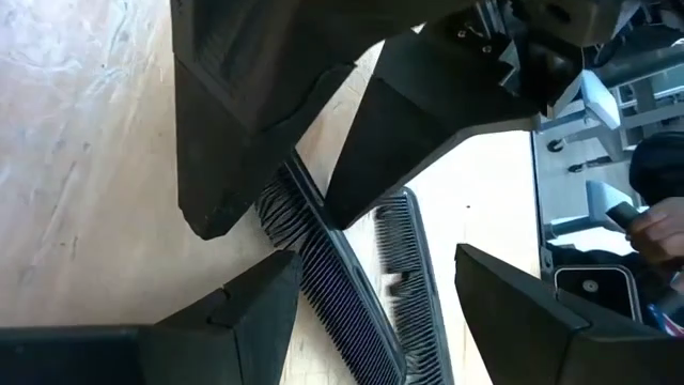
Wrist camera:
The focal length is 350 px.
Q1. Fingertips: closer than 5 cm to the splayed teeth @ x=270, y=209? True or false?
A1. True.

